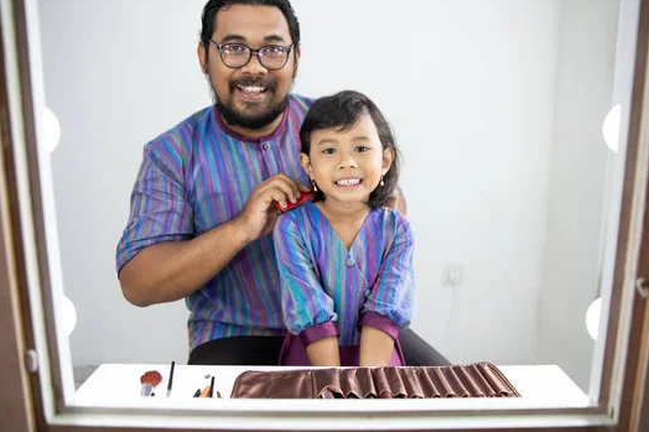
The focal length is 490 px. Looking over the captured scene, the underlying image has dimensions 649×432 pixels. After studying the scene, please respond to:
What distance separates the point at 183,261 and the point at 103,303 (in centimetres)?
92

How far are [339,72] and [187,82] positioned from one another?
519mm

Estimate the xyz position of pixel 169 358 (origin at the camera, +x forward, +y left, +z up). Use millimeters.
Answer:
(2020, 642, -588)

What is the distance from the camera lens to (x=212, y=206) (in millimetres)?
1219

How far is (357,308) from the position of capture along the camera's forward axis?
3.47 ft

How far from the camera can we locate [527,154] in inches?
74.0

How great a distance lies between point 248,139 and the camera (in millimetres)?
1237

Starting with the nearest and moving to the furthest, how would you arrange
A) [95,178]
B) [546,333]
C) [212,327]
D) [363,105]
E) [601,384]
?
[601,384] → [363,105] → [212,327] → [95,178] → [546,333]

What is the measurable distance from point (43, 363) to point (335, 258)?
0.67 m

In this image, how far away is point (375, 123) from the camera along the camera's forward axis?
1.05 meters

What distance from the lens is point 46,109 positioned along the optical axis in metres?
0.49

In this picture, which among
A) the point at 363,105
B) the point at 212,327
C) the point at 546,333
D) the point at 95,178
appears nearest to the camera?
the point at 363,105

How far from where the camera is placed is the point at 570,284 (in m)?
1.91

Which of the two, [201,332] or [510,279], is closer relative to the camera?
[201,332]

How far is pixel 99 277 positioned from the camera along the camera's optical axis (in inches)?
70.8

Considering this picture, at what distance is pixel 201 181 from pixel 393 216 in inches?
19.0

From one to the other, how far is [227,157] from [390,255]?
480mm

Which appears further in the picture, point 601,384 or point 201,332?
point 201,332

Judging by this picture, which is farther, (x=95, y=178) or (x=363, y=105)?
(x=95, y=178)

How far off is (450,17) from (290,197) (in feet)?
3.32

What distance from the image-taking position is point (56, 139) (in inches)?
20.6

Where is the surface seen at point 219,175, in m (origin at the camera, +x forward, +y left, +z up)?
(1.22, 0.26, 0.10)

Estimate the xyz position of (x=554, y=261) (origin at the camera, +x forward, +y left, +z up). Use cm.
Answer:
(195, -92, -18)
